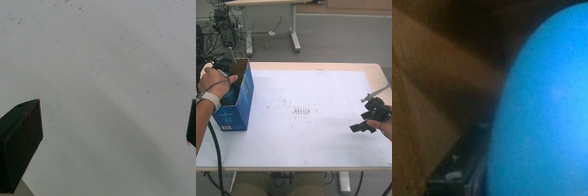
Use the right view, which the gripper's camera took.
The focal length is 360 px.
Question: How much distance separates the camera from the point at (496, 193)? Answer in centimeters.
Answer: 7.7 cm

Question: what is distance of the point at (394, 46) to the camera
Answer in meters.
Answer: 0.101 m

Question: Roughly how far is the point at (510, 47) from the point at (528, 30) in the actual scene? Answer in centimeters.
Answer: 1.5 cm

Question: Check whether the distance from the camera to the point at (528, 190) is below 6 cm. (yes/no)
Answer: no

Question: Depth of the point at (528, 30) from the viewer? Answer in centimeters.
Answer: 22.0 cm

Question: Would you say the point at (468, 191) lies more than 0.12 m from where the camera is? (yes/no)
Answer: no

